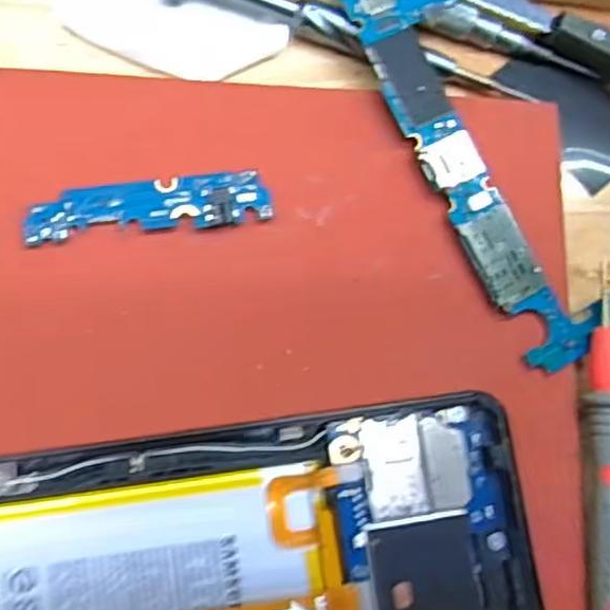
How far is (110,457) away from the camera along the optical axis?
17.9 cm

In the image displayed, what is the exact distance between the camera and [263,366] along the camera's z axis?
194 millimetres

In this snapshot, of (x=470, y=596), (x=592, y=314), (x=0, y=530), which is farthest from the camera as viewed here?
(x=592, y=314)

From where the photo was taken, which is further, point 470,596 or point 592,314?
point 592,314

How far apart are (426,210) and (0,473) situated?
0.479 ft

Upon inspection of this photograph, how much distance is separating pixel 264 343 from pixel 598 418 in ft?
0.328

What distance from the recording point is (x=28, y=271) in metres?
0.181

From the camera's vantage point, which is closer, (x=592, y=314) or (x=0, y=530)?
(x=0, y=530)

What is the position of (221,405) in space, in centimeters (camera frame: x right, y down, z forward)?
(-2.4, 2.8, 18.9)

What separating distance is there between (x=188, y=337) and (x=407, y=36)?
0.116 metres

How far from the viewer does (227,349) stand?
19.3 centimetres

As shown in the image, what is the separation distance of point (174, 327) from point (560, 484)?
0.125 m

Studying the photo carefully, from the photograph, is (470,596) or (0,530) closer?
(0,530)

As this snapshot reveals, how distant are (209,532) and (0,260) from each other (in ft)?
0.314

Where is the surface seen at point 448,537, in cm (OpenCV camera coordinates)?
(3.8, 6.5, 20.2)

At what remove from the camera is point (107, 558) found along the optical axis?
0.570 ft

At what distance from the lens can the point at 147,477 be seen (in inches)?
7.05

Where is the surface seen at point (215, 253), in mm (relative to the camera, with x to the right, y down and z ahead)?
(-27, -15, 197)

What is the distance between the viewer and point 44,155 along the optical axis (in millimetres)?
186

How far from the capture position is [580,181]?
24.8 centimetres

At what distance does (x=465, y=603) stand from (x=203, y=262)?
0.120 m

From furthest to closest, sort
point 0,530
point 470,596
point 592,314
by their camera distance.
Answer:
point 592,314 > point 470,596 > point 0,530

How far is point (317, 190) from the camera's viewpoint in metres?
0.211
